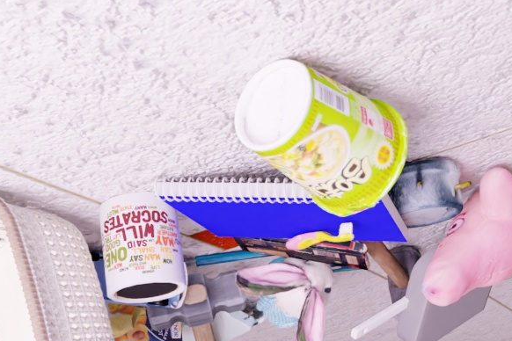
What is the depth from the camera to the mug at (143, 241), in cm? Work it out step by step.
Opposite edges: (143, 191), (143, 304)
Real span across the line of sight ≈ 11.2 cm
Span in pixels = 304 − 191 = 113 px
Focal length ≈ 810 px
Distance = focal length × real span ÷ span in pixels = 810 × 11.2 ÷ 113 = 80.3 cm
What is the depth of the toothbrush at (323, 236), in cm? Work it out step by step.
Opposite edges: (284, 243), (353, 231)
Real span across the line of sight ≈ 6.9 cm
Span in pixels = √((353 − 284)² + (243 − 231)²) = 70 px
Distance = focal length × real span ÷ span in pixels = 810 × 6.9 ÷ 70 = 79.8 cm
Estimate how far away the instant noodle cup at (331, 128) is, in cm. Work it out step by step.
Opposite edges: (239, 99), (398, 178)
Real span across the line of sight ≈ 13.4 cm
Span in pixels = √((398 − 239)² + (178 − 99)²) = 178 px
Distance = focal length × real span ÷ span in pixels = 810 × 13.4 ÷ 178 = 61.0 cm
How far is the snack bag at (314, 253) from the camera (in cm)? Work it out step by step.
Opposite edges: (237, 242), (366, 255)
Real span across the line of sight ≈ 14.6 cm
Span in pixels = √((366 − 237)² + (255 − 242)²) = 130 px
Distance = focal length × real span ÷ span in pixels = 810 × 14.6 ÷ 130 = 91.0 cm
